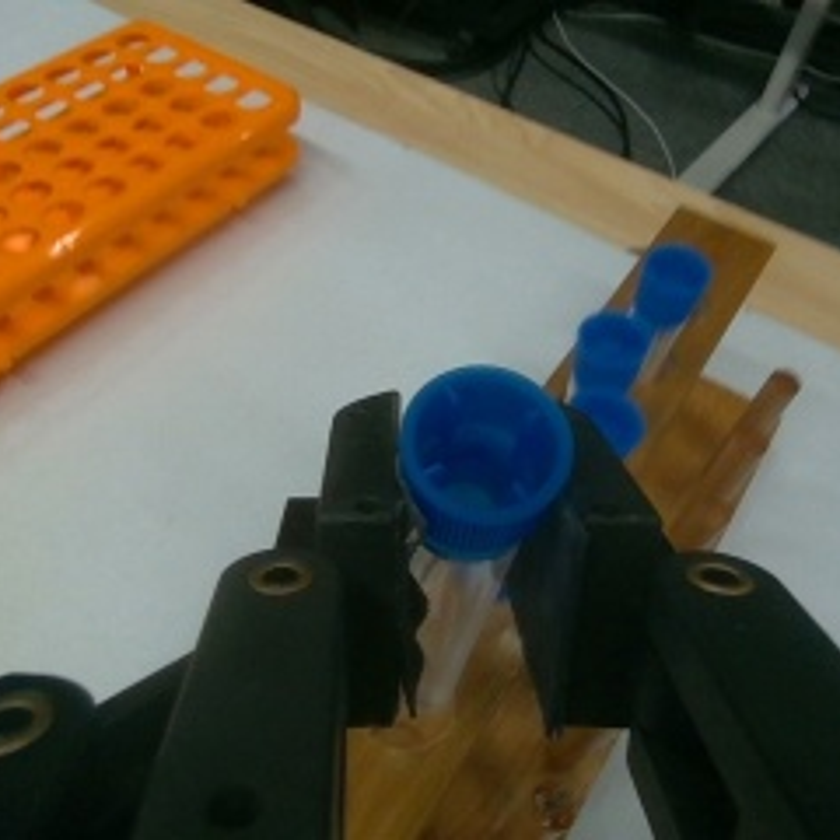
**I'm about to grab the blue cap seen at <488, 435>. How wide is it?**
1.8 centimetres.

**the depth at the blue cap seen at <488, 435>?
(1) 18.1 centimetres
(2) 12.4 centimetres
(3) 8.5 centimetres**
(3) 8.5 centimetres

